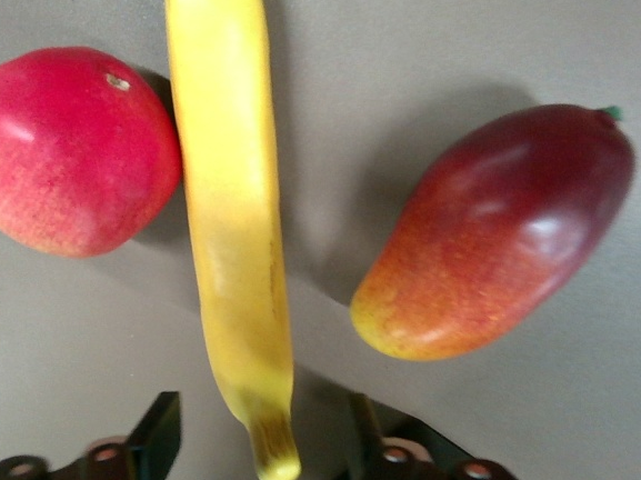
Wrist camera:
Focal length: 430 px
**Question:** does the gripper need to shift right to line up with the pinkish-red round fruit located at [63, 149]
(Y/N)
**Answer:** N

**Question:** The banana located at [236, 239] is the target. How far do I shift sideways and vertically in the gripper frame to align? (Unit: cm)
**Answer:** Left: 1.1 cm and up: 7.1 cm

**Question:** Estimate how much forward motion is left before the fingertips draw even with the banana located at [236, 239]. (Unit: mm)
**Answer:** Approx. 17 mm

